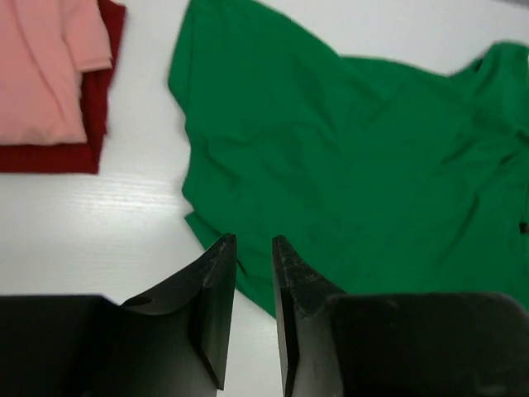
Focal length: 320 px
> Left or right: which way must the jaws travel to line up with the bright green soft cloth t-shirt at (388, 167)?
Right
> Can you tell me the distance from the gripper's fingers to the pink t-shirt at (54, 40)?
286 mm
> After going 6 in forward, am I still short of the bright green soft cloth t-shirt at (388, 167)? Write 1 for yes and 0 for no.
1
